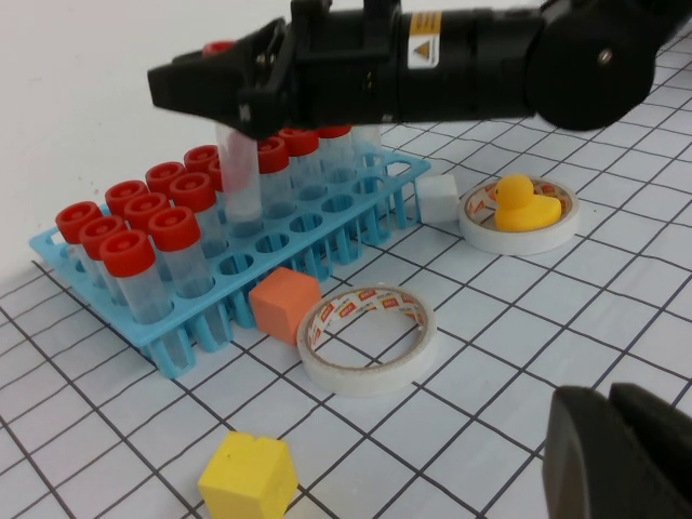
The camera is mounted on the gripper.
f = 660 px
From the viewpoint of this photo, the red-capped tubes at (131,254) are 0.383 metres away.
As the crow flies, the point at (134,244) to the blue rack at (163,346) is 0.076 metres.
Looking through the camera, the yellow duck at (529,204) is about 0.506 metres away.
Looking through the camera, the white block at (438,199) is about 0.543 metres away.
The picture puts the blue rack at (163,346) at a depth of 0.425 metres.
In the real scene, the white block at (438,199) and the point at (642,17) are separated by 0.268 metres, point to point.
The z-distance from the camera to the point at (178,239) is 0.401 metres.
